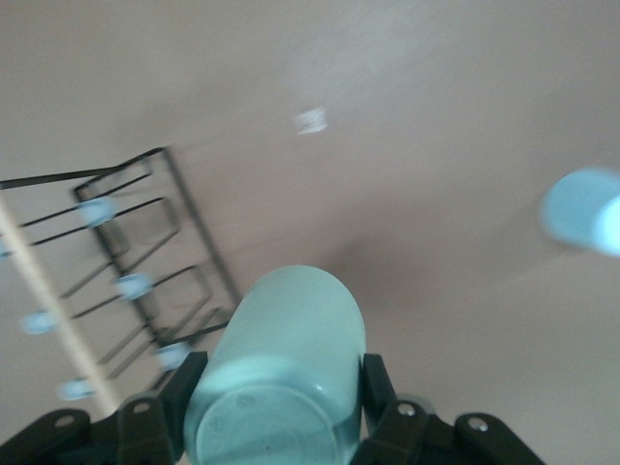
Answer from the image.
Input: What distance is the pale green cup at (x=286, y=368) from the camera at?
Output: 115 mm
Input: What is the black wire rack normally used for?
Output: Holding or drying items
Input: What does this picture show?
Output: It shows a view from a gripper with black jaws around a pale turquoise cup-like object, with a black wire rack and another light blue object nearby.
Input: What is the Euclidean distance between the surface at (x=15, y=274) and the surface at (x=319, y=220)?
Output: 414 mm
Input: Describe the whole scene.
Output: A black gripper holds a pale turquoise cup-shaped object above a plain, light greyish surface. To the left is a black wire rack with light blue round pieces on it and a pale rod passing in front. Another light blue object is at the right edge, and a small whitish patch shows on the surface.
